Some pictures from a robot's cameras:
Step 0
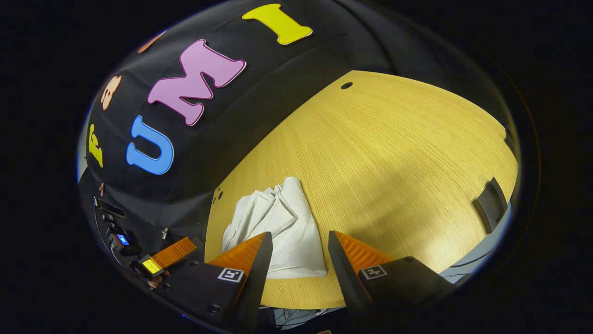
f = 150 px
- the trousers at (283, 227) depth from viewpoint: 256 millimeters.
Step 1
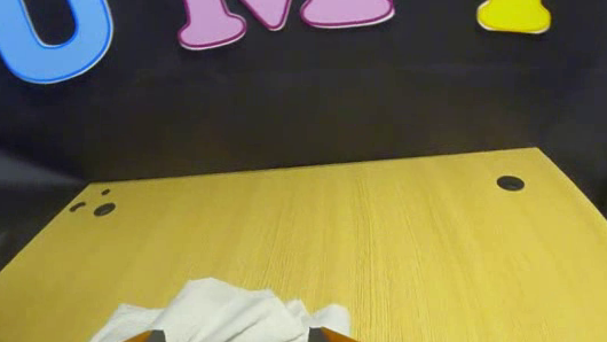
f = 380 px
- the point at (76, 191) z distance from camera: 804 millimeters.
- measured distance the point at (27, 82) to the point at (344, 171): 737 millimeters.
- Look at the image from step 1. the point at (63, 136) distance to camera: 717 millimeters.
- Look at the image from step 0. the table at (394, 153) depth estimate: 224 millimeters.
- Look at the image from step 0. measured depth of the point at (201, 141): 597 millimeters.
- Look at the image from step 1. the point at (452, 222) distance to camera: 562 millimeters.
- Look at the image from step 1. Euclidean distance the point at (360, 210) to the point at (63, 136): 678 millimeters.
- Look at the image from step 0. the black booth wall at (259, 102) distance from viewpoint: 572 millimeters.
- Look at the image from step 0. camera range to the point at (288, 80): 530 millimeters.
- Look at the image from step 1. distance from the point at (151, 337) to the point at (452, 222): 533 millimeters.
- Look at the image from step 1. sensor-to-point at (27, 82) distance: 617 millimeters.
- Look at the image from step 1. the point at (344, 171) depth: 764 millimeters.
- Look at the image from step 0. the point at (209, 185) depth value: 800 millimeters.
